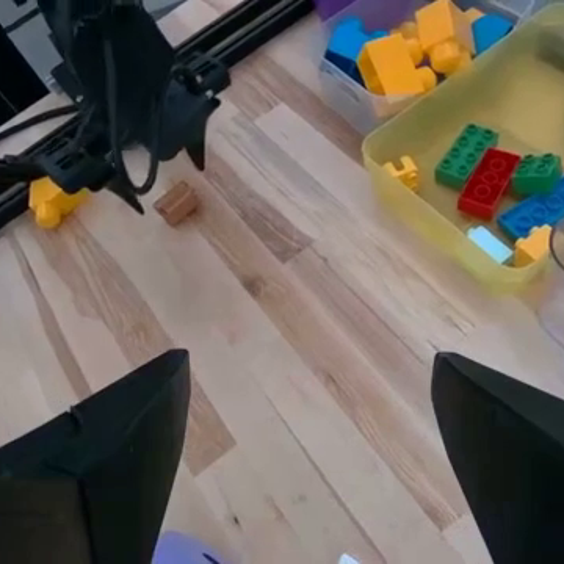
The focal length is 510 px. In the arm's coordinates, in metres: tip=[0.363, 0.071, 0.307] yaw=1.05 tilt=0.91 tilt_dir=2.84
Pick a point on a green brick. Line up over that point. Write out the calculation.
Green brick: at (455, 169)
Spot straight below the gripper: (394, 517)
Gap right in the picture ~ 0.092 m
Gap up in the picture ~ 0.295 m
Picture right, in the arm's axes = (cos(yaw), sin(yaw)) = (cos(1.05), sin(1.05)) = (0.498, 0.867)
Picture up, in the arm's axes = (-sin(yaw), cos(yaw)) = (-0.867, 0.498)
Move = gap right * picture right + gap up * picture up = 0.092 * (0.498, 0.867) + 0.295 * (-0.867, 0.498) = (-0.210, 0.227) m
Goal = tip + move = (0.363, 0.071) + (-0.210, 0.227) = (0.153, 0.298) m
Length of the move = sqrt((-0.210)**2 + 0.227**2) = 0.309 m
Lined up already (within 0.02 m)? 0.309 >= 0.02, so no
